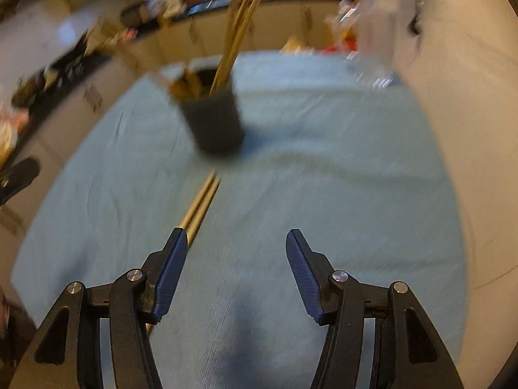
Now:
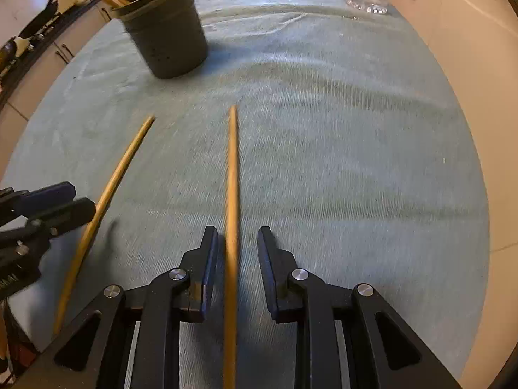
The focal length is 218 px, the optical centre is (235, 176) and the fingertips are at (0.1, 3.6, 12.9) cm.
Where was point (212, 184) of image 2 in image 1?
[253, 251]
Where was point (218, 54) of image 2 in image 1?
[253, 138]
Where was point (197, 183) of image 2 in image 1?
[242, 249]
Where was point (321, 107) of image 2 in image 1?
[333, 189]
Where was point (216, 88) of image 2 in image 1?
[253, 172]
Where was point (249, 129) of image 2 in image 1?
[280, 207]
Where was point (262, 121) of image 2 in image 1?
[289, 201]
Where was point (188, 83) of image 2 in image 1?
[230, 164]
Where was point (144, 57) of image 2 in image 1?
[194, 138]
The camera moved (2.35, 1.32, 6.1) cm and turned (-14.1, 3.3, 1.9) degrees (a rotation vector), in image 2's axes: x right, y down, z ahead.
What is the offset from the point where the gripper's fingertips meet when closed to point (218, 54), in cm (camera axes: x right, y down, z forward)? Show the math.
Match in image 1: (253, 138)
Lens distortion: too large to triangulate
Depth by eye: about 21.5 cm
Right of the camera: about -1.9 cm
Down from the camera: about -13.6 cm
From the fingertips = (right, down, depth) - fingertips = (-1.9, -13.6, 21.5) - (0.1, 3.6, 12.9) = (-2.0, -17.2, 8.6) cm
Between the fingers? no
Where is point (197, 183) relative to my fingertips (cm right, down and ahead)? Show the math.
Match in image 1: (242, 249)
Lens distortion: small
Without the rotation = (242, 249) rotated by (14.1, -3.3, -1.9) degrees = (231, 193)
Parallax in x = 231 - 197 = 34 px
Pixels from centre = 231 - 235 = -4 px
Depth = (focal length * move right - pixels from centre * move ahead) / parallax = (218 * 2.35 - (-4) * 6.1) / 34 = (512.3 - (-24.4)) / 34 = 536.7 / 34 = 15.8 cm
Right of the camera = (x - centre x) * depth / focal length = (197 - 235) * 15.8 / 218 = -2.8 cm
Down from the camera = (y - centre y) * depth / focal length = (183 - 176) * 15.8 / 218 = 0.5 cm
From the fingertips = (right, down, depth) - fingertips = (-2.8, 0.5, 15.8) - (0.1, 3.6, 12.9) = (-2.9, -3.1, 2.9) cm
Between the fingers? no
